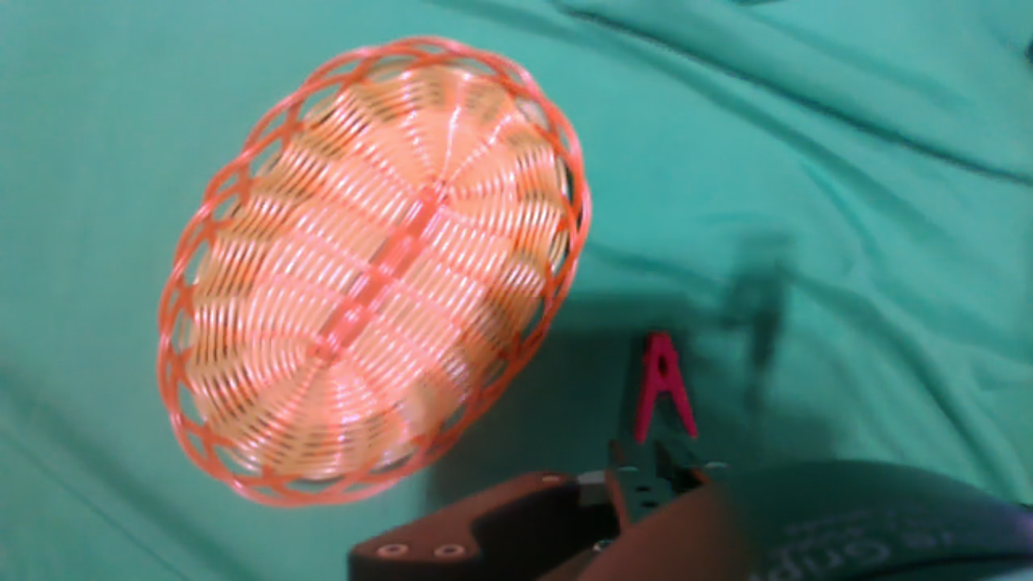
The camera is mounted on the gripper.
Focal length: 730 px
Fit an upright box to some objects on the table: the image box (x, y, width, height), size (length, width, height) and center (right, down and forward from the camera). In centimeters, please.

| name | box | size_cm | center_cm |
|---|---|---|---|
| orange wicker basket | [158, 39, 433, 468] | [21.1, 14.6, 3.9] | [-6.2, -0.6, 32.7] |

